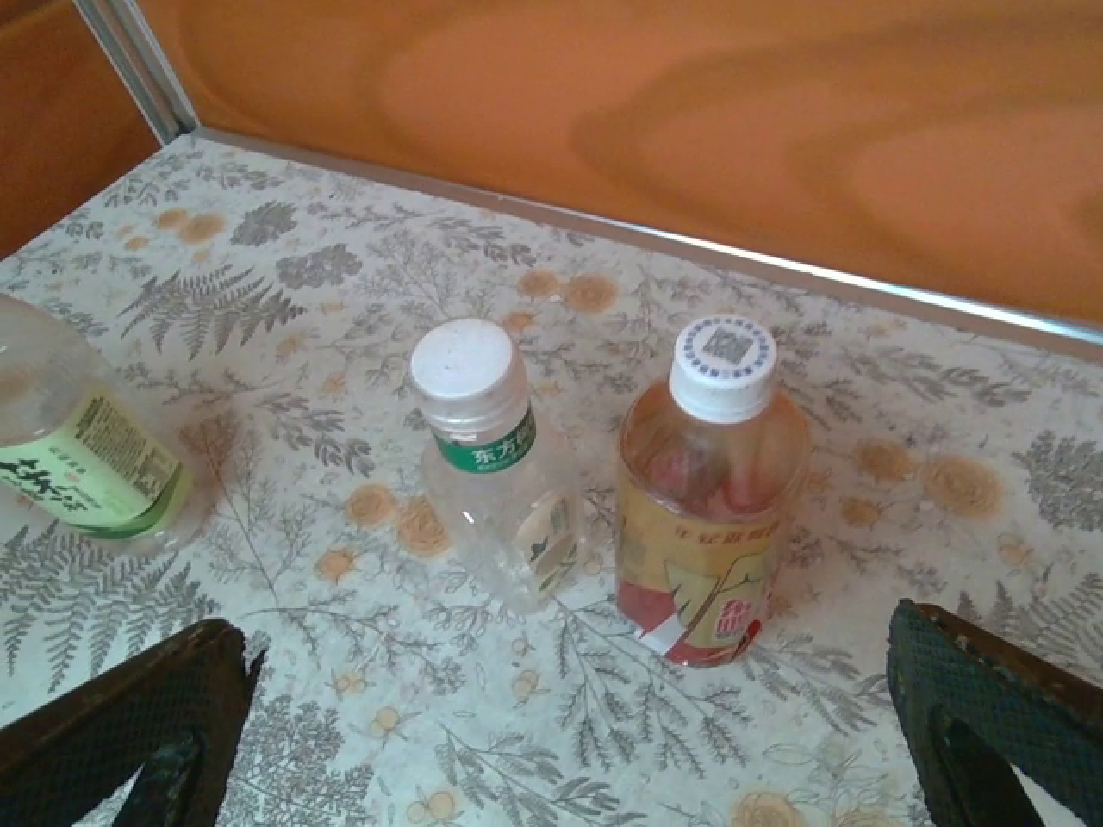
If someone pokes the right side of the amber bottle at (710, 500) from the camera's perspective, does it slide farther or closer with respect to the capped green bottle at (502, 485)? closer
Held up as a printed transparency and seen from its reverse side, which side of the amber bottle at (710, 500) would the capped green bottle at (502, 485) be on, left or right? right
